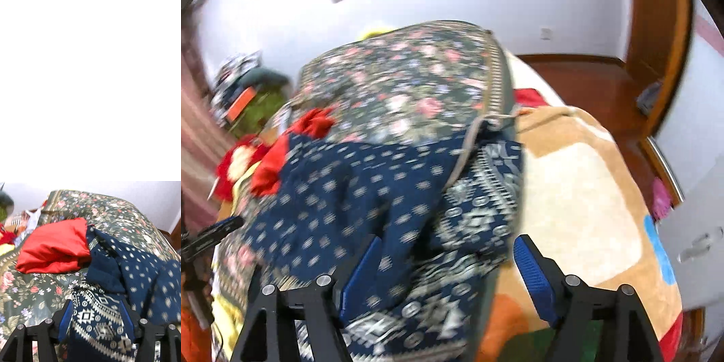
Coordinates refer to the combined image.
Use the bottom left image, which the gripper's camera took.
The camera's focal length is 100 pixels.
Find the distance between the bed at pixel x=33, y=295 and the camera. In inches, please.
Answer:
approx. 7.8 inches
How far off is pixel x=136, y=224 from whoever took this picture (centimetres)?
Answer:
approx. 39.0 centimetres
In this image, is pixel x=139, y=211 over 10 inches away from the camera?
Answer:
yes
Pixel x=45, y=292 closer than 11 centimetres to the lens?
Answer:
no
